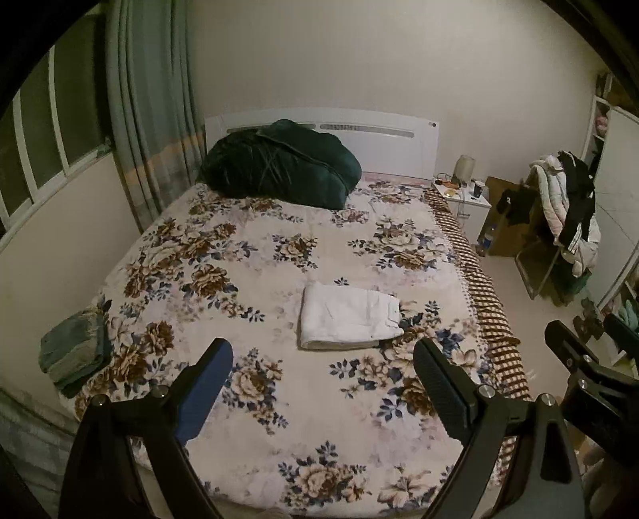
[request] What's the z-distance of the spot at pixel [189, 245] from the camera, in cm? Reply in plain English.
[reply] The spot at pixel [189, 245] sits 95.5 cm from the camera.
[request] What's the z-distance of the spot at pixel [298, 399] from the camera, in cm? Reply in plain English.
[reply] The spot at pixel [298, 399] sits 54.3 cm from the camera.
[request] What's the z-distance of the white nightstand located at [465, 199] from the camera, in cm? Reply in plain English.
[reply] The white nightstand located at [465, 199] sits 141.5 cm from the camera.
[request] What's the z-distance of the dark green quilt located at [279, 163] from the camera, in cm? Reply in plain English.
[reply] The dark green quilt located at [279, 163] sits 115.7 cm from the camera.
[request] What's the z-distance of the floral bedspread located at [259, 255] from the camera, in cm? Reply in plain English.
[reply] The floral bedspread located at [259, 255] sits 91.6 cm from the camera.
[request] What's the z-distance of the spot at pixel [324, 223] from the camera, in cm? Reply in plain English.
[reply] The spot at pixel [324, 223] sits 107.9 cm from the camera.
